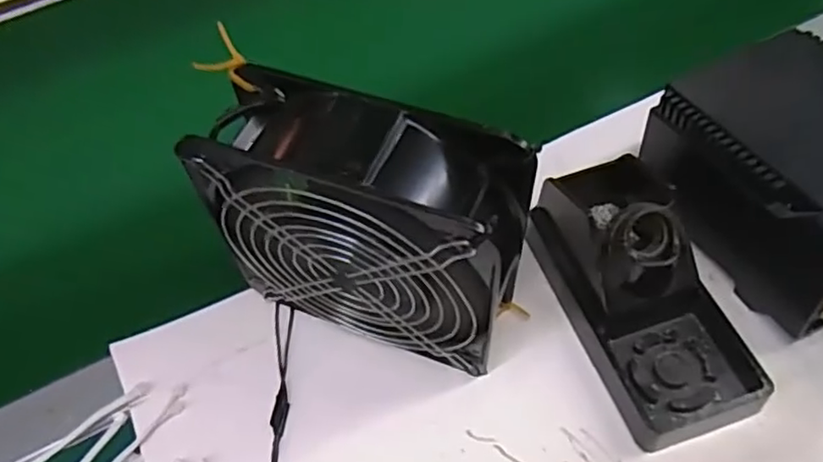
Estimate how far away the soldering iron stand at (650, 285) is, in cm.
34.8
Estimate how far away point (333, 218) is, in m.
0.299
